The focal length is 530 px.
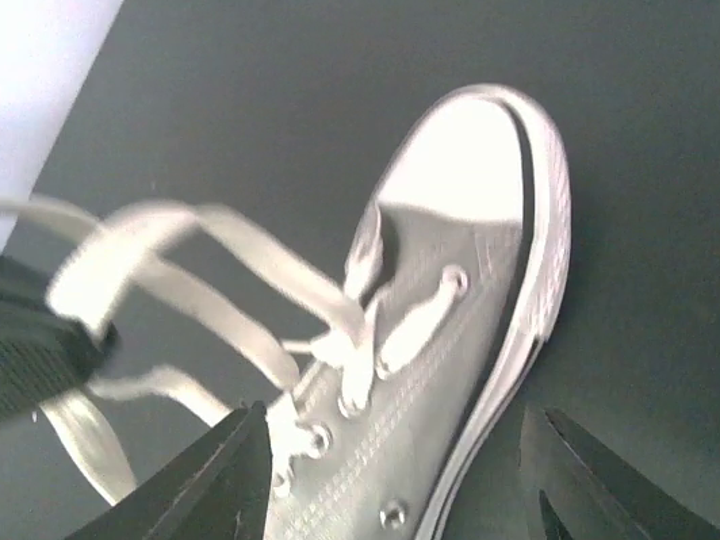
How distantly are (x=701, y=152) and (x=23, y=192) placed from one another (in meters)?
0.73

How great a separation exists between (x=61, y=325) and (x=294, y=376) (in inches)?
3.45

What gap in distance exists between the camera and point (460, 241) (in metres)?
0.17

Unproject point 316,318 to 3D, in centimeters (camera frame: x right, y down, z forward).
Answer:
(-2.2, 2.4, 26.5)

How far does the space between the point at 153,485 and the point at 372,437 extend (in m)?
0.10

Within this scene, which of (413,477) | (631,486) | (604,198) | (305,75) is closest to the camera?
(631,486)

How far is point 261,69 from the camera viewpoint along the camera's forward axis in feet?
1.23

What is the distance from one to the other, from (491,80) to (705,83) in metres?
0.09

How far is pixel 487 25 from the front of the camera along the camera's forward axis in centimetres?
25.4

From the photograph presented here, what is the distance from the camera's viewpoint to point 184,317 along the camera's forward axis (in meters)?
0.34

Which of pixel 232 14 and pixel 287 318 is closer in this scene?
pixel 287 318

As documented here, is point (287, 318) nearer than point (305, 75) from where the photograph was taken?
Yes

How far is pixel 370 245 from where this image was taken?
193 millimetres

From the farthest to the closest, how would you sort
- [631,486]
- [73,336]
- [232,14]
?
[232,14] > [73,336] > [631,486]

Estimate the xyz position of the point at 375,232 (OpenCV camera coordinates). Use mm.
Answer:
(6, -14, 194)

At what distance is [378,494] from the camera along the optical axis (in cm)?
15.8

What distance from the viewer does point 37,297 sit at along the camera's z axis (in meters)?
0.10

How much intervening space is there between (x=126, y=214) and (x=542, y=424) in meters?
0.42

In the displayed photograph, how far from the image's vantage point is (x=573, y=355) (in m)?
0.18

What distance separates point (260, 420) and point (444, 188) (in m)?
0.12

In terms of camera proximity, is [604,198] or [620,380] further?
[604,198]

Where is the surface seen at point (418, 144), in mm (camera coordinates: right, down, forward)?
(23, -50, 206)

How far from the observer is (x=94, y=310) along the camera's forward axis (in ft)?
0.34
